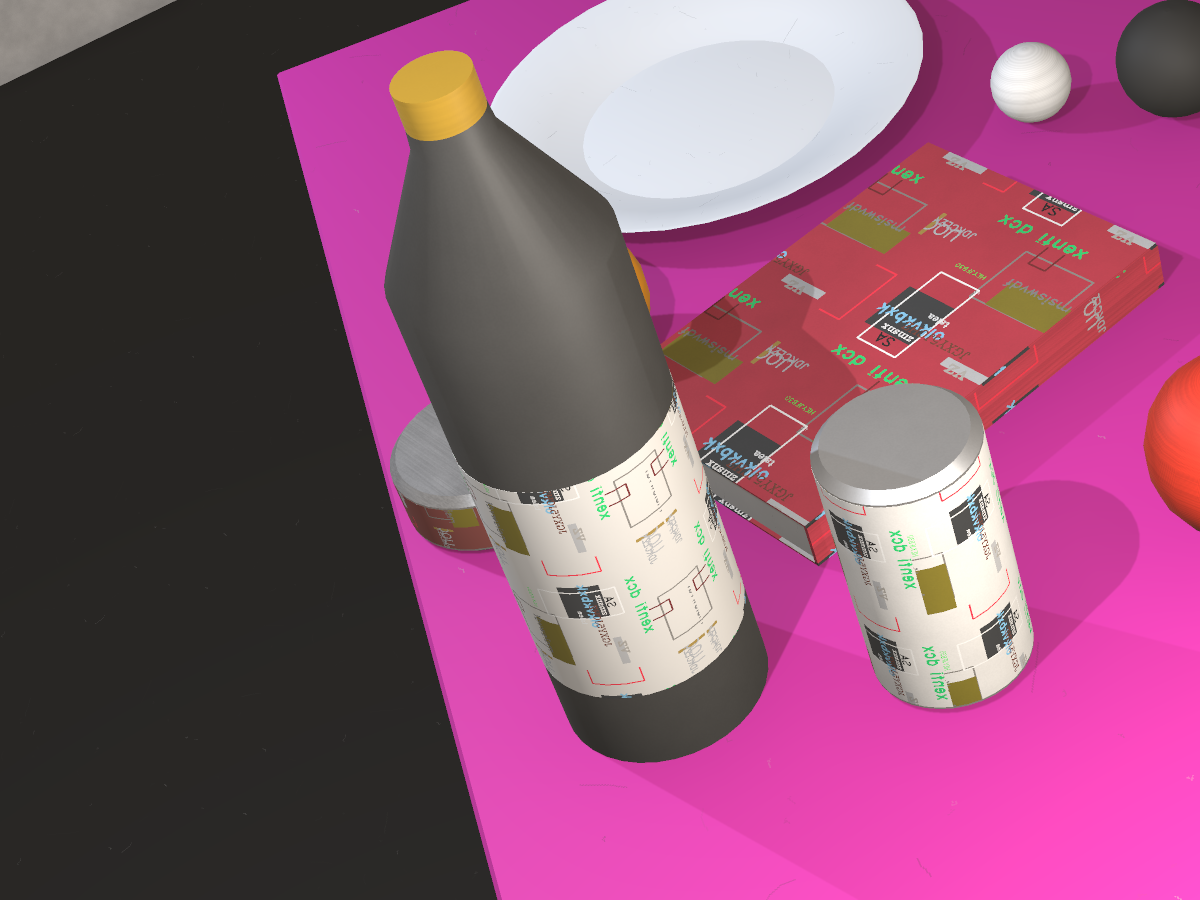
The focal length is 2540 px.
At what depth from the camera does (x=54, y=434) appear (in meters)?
2.962

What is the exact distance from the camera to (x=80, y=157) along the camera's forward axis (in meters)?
3.410

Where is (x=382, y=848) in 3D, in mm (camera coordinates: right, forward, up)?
(-200, 2342, -367)

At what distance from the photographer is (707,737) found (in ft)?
3.369

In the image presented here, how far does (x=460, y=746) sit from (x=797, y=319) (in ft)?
0.856

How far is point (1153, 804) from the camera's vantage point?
37.29 inches

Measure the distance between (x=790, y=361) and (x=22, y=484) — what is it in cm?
190.8

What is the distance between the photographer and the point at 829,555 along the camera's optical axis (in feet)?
3.574

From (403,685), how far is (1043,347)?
145.0cm

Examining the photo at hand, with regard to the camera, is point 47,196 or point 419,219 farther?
point 47,196

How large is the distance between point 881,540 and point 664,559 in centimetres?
8.3

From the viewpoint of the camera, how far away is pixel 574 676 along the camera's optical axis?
100.9cm

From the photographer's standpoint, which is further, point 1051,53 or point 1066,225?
point 1051,53

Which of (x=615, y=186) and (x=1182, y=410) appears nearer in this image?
(x=1182, y=410)

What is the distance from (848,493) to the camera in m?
0.939

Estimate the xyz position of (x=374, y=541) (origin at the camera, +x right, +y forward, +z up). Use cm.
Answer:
(-23.6, 266.3, -9.6)

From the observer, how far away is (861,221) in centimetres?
121.6
